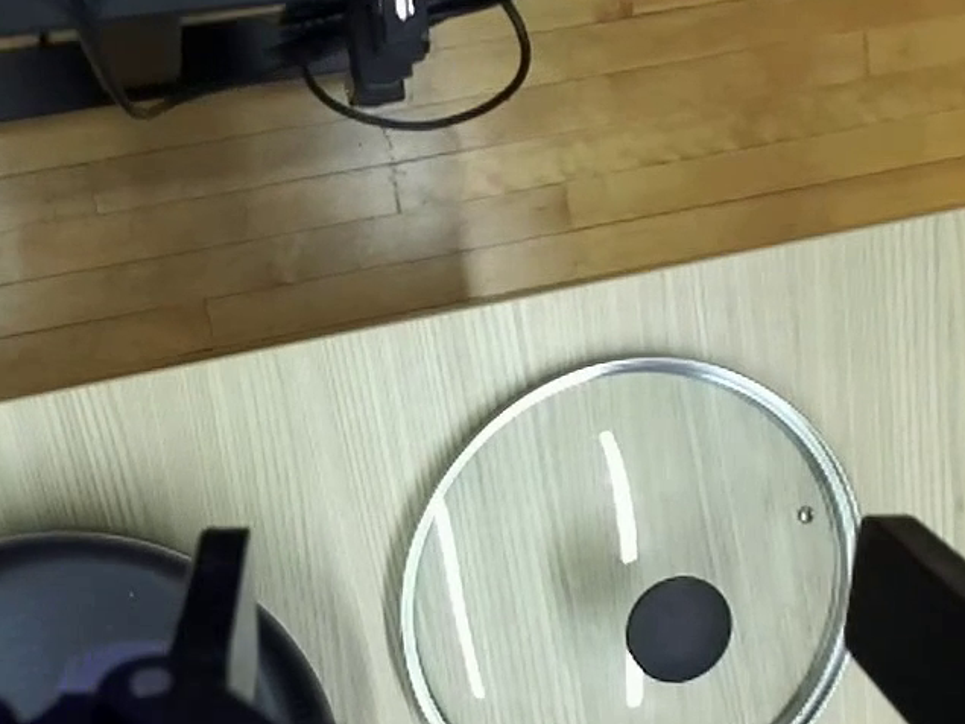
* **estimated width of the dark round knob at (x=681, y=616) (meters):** 0.057
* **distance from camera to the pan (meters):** 0.588
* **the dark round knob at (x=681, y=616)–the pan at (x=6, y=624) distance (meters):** 0.352
